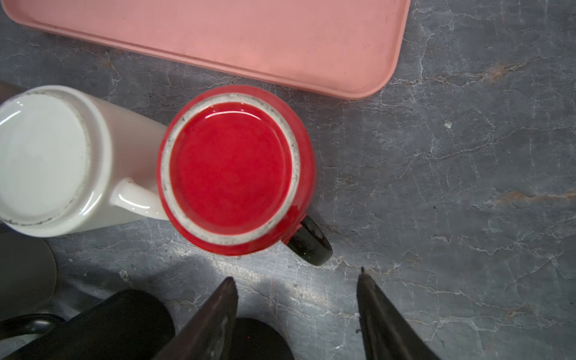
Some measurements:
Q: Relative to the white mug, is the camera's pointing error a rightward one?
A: yes
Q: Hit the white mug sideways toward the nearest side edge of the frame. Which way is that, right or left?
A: left
